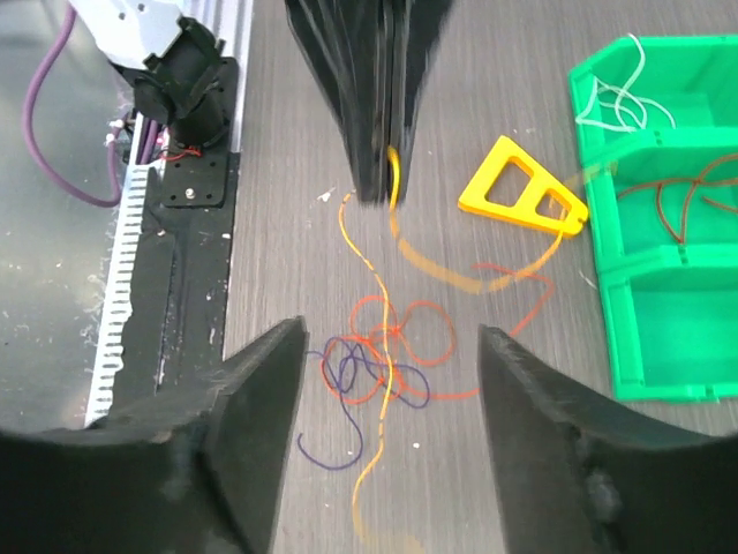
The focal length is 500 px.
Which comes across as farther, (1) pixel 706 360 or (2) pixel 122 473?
(1) pixel 706 360

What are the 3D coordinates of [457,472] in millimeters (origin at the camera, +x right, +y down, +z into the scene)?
(82, 181, 456)

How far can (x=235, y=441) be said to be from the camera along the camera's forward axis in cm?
9.2

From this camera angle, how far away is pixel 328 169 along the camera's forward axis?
1.863ft

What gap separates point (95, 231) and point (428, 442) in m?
0.422

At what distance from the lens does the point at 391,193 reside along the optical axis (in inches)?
7.18

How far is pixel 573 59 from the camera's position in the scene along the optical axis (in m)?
0.590

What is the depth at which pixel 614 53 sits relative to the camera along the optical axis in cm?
50.7

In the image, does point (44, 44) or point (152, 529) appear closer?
point (152, 529)

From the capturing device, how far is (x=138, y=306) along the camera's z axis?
53.1 centimetres

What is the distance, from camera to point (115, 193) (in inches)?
22.71

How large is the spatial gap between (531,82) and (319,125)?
257 millimetres

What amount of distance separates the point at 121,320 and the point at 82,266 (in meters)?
0.080

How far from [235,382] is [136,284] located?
492 mm

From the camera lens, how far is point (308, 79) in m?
0.611

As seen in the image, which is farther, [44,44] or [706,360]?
[44,44]

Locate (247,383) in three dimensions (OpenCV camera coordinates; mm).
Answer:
(-23, 21, 98)
